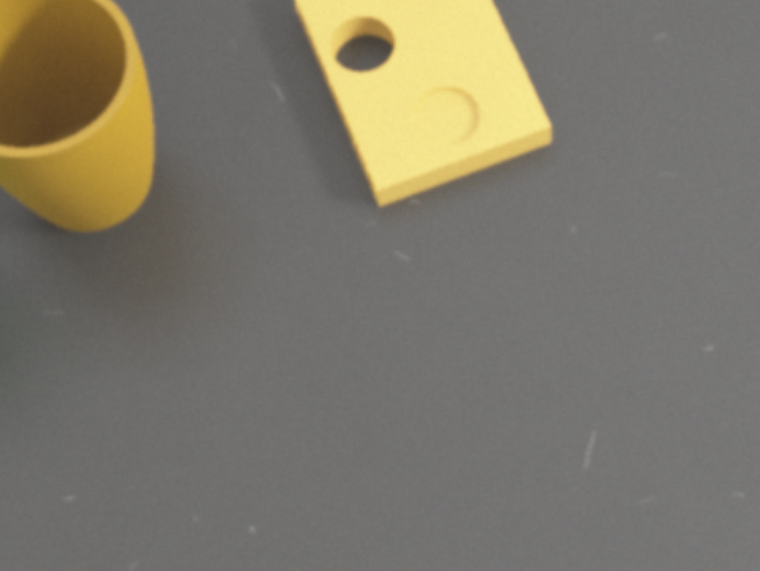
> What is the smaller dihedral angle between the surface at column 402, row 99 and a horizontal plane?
1 deg
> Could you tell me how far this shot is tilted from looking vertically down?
24 deg
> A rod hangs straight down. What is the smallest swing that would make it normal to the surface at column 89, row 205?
80 deg
